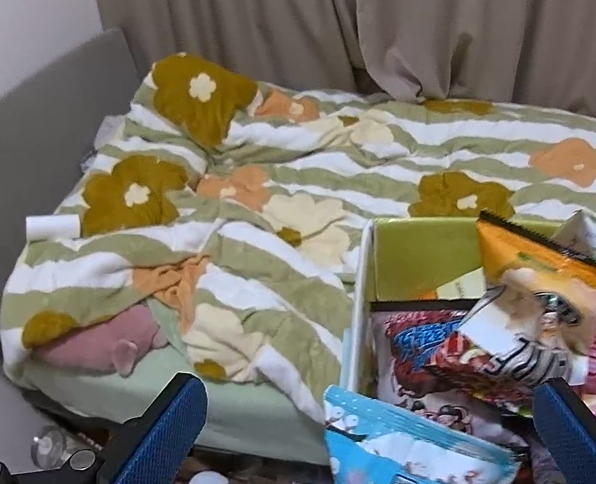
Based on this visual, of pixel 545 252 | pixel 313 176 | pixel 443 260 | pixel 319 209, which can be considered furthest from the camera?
pixel 313 176

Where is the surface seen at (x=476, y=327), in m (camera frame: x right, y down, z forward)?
(0.104, 0.050, 0.206)

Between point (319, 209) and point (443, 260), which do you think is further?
point (319, 209)

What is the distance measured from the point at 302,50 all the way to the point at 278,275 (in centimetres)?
94.7

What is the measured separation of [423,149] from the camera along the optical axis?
991mm

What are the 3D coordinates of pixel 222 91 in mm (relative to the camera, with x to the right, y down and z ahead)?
(-218, -407, 995)

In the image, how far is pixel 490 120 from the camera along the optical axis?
98.5 centimetres

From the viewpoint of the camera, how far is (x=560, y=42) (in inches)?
39.80

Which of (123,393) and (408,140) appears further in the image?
(408,140)

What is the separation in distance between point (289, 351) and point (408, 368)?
0.35 metres

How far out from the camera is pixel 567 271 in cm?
18.7

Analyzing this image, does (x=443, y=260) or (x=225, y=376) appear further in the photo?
(x=225, y=376)

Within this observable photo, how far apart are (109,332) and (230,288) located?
246 millimetres

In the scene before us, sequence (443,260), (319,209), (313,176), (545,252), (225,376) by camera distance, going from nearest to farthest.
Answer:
1. (545,252)
2. (443,260)
3. (225,376)
4. (319,209)
5. (313,176)

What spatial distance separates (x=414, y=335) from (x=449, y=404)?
58mm

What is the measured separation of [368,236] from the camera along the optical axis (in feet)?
1.06

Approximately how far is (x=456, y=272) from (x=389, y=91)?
2.971 feet

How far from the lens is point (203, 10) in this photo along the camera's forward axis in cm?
117.8

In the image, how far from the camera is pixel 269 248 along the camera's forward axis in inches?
27.60

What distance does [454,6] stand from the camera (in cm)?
98.5

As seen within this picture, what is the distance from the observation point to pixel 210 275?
69.0 cm

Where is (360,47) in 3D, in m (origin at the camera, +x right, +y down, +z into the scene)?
(0.168, -0.599, 1.072)

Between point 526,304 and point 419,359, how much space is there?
81 mm
